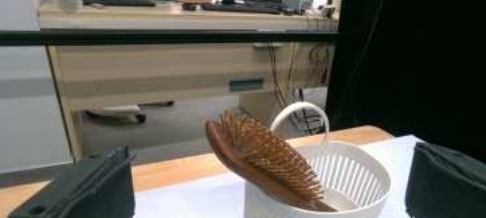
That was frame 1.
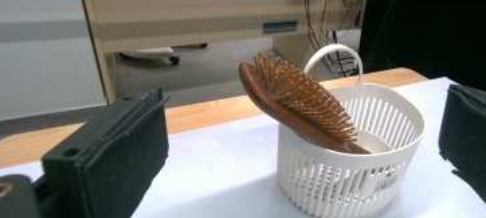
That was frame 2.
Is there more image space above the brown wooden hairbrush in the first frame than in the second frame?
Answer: yes
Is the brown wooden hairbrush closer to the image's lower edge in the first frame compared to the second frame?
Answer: yes
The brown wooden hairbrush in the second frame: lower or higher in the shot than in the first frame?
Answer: higher
